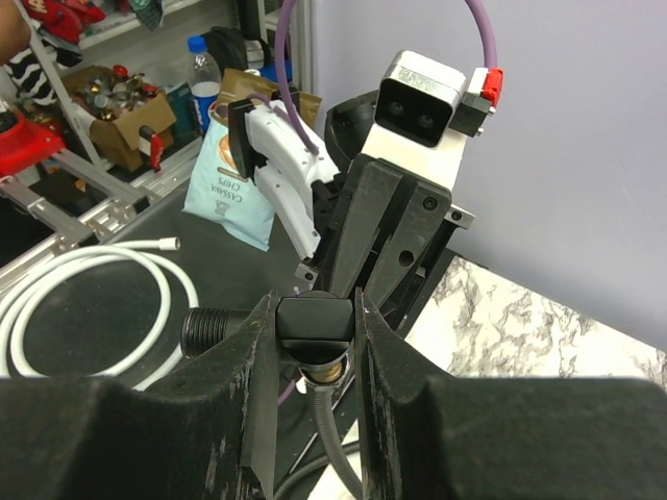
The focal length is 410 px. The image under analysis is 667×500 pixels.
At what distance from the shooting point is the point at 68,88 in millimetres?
1889

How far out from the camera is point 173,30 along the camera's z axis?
7.443 ft

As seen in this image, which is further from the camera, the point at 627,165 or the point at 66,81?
the point at 66,81

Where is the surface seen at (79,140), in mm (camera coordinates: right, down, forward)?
(-1155, -505, 1823)

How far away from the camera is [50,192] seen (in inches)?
32.56

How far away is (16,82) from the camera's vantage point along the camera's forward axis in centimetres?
163.0

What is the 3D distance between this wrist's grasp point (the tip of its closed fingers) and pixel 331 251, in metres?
0.094

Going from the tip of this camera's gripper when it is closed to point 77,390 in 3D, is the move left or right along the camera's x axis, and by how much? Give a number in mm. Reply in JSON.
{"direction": "left", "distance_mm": 17}

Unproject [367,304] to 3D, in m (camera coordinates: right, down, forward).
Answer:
(0.010, 0.017, 0.132)

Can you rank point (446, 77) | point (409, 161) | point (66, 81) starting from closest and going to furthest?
point (446, 77) → point (409, 161) → point (66, 81)

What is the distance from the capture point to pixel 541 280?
2.295ft

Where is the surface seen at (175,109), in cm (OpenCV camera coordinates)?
(-82.4, -73.0, 208.5)

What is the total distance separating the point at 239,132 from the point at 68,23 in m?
1.531

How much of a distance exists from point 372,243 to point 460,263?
1.752 ft

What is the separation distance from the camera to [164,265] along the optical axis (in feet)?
2.251

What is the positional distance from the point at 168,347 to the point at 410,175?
497 mm

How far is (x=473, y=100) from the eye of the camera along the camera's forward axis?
0.217 metres

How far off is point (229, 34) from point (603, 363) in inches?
79.85

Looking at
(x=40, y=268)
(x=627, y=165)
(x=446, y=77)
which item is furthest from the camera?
(x=40, y=268)

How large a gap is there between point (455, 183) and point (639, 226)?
260 mm

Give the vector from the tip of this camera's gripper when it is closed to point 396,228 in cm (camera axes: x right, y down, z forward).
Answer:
(3.9, -3.3, 7.7)

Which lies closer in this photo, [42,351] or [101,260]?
[42,351]

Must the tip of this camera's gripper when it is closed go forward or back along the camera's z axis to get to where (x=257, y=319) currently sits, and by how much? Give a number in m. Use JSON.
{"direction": "back", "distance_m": 0.031}

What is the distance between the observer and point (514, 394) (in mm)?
33

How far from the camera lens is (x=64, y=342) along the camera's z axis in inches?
23.55

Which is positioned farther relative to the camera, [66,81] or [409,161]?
[66,81]

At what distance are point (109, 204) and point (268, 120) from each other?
47.8cm
